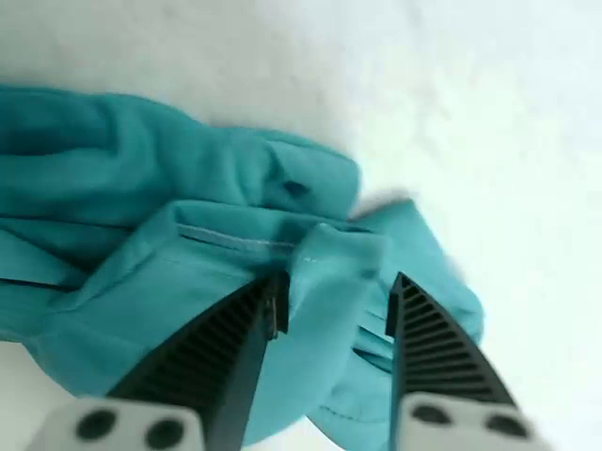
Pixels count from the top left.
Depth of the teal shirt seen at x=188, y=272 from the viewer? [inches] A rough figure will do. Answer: 6 inches
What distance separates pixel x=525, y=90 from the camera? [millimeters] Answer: 127 millimeters
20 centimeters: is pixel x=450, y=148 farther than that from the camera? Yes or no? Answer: No
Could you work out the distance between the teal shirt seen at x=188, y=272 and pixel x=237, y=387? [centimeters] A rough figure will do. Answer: 6 centimeters
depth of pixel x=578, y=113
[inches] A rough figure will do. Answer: 5 inches
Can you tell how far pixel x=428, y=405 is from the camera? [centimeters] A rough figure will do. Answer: 8 centimeters
